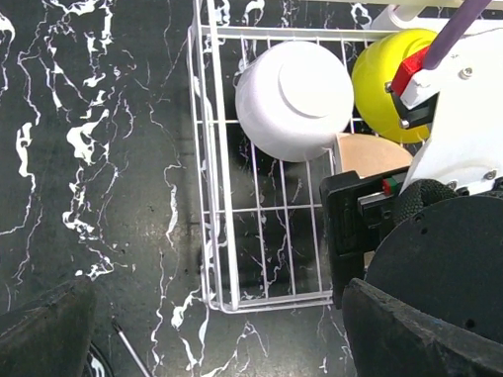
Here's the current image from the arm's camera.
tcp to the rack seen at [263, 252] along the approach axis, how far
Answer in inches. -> 7
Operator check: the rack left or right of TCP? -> right
